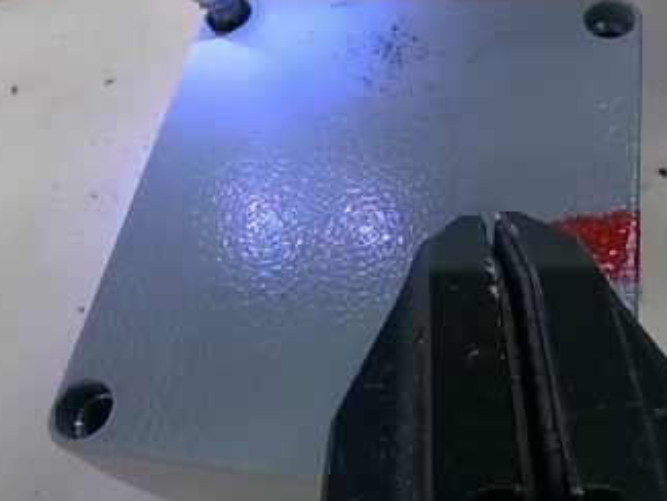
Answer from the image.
From where the picture was taken, the lid at 374,220 is about 0.113 meters away.
The point at 548,460 sits 0.062 meters from the camera.
From the viewpoint of this photo, the point at 167,366 is 0.110 meters away.
In this image, the depth of the point at 438,177 is roughly 0.112 meters.
Seen from the camera, the point at 462,105 lies further off than the point at 501,230 by about 0.023 meters.
The actual distance between the lid at 374,220 and the point at 5,138 is close to 0.127 meters.
Of the point at 378,292 and the point at 5,138, the one sitting further away is the point at 5,138.
